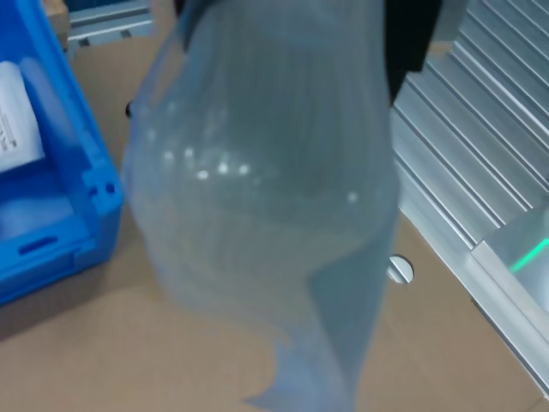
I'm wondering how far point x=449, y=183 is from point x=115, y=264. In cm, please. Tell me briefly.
The vector from point x=115, y=264 to point x=449, y=183 has a length of 29.8 centimeters.

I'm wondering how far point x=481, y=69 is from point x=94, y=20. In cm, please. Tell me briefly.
The vector from point x=94, y=20 to point x=481, y=69 has a length of 40.8 centimeters.

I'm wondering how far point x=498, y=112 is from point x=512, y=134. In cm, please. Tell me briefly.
The vector from point x=512, y=134 to point x=498, y=112 has a length of 3.1 centimeters.

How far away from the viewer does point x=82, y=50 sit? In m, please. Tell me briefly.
Seen from the camera, point x=82, y=50 lies at a depth of 0.480 meters.

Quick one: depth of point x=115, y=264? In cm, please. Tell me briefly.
In camera coordinates, point x=115, y=264 has a depth of 36.9 centimeters.

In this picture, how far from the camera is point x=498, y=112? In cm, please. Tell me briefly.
Along the camera's viewing axis, point x=498, y=112 is 55.6 centimeters out.

